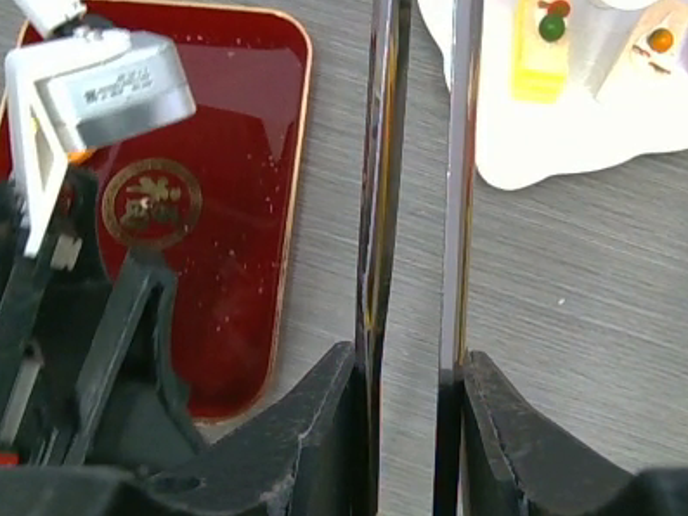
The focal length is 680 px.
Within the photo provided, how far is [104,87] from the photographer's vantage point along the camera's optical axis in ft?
0.689

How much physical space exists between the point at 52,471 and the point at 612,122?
388mm

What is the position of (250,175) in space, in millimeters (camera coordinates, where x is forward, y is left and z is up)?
(398, 52, 47)

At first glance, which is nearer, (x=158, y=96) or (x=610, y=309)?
(x=158, y=96)

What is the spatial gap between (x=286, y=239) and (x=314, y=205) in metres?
0.026

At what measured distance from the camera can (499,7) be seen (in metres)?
0.420

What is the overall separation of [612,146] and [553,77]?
2.04 inches

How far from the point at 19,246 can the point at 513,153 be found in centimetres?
25.3

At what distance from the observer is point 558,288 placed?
0.369m

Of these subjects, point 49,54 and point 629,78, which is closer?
point 49,54

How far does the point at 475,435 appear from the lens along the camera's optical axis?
97 millimetres

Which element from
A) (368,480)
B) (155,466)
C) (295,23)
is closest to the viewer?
(368,480)

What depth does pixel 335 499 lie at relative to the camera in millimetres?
106

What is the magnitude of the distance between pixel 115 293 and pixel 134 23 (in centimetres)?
28.4

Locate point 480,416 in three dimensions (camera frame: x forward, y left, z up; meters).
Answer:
(0.099, -0.020, -0.024)

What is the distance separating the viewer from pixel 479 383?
11.5 cm

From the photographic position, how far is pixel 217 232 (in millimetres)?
388

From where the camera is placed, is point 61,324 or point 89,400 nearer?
point 89,400

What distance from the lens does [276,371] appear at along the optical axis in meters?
0.364

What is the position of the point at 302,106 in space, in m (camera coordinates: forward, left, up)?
(0.405, 0.023, 0.088)

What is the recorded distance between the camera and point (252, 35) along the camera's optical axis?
1.392 feet

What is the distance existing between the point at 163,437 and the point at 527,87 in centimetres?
28.2

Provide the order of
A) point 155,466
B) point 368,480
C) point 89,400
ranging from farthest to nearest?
point 155,466 → point 89,400 → point 368,480
